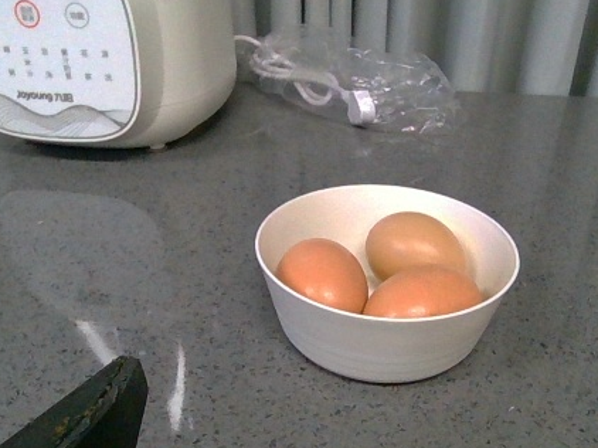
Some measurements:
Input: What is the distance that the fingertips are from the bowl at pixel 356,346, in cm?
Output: 12.7
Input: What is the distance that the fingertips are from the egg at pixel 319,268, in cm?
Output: 15.0
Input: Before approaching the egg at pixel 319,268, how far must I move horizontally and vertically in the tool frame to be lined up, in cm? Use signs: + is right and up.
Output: [-0.8, -6.3]
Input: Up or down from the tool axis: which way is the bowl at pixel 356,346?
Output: down
